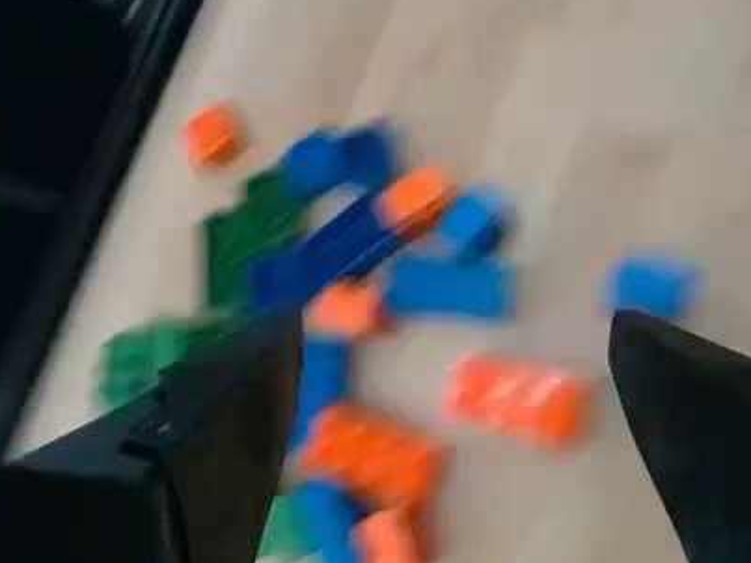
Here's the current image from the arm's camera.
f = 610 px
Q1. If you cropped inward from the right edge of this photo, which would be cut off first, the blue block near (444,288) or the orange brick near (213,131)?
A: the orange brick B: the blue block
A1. B

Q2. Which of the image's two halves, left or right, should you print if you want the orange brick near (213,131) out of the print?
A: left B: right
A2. B

